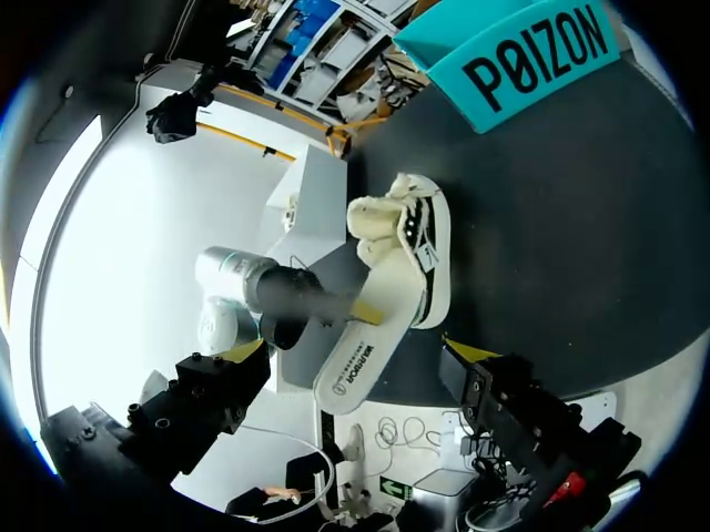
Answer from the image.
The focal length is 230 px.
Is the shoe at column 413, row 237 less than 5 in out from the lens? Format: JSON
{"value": false}

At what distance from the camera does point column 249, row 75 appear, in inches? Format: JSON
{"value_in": 55.1}

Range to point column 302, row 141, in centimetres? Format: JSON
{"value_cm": 213.7}

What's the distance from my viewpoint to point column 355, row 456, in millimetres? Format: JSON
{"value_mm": 1247}

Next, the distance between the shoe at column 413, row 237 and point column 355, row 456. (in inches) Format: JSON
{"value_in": 66.9}

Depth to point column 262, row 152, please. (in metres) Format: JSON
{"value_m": 1.912}

